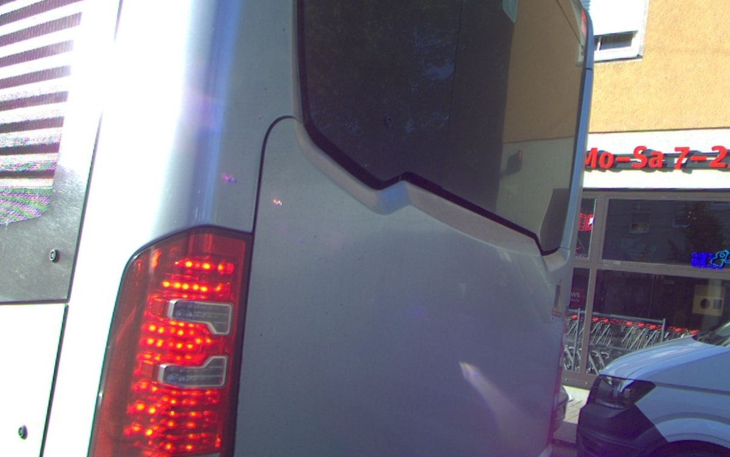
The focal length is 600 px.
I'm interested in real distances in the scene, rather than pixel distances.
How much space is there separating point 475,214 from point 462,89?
1.58ft

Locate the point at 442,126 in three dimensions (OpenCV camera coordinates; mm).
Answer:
(212, -265, 1689)

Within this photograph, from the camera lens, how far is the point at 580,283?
9.73 feet

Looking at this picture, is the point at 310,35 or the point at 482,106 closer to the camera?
the point at 310,35

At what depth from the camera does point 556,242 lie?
8.78 feet

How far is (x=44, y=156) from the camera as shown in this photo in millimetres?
1424

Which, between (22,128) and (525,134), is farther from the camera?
(525,134)

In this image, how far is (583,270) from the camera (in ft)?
9.96

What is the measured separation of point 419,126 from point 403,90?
10cm

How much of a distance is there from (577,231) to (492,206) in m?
1.08

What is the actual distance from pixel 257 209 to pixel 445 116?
75 cm

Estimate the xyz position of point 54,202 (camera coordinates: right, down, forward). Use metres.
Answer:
(-0.70, -0.06, 1.35)

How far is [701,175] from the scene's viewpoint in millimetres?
8584

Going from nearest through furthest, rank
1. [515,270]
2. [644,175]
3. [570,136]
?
[515,270], [570,136], [644,175]

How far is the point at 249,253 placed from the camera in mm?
1150

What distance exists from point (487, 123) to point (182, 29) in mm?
1051

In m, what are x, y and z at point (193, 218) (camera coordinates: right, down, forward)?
(-0.33, -0.02, 1.18)

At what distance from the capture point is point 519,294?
2.21m

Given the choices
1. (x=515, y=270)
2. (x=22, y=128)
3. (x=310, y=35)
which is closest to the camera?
(x=310, y=35)

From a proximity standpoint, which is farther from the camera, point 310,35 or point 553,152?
point 553,152

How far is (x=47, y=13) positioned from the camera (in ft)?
5.01

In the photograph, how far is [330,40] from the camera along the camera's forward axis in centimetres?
134

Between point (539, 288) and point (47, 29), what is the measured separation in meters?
1.84
